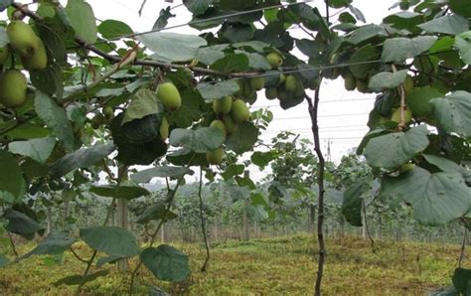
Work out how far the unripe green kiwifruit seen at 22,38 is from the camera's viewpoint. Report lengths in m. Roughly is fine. approx. 1.4 m
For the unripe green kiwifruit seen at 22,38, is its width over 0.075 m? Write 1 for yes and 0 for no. 0
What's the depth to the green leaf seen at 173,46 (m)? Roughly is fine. approx. 1.6 m
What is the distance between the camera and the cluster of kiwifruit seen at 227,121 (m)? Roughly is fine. approx. 1.9 m
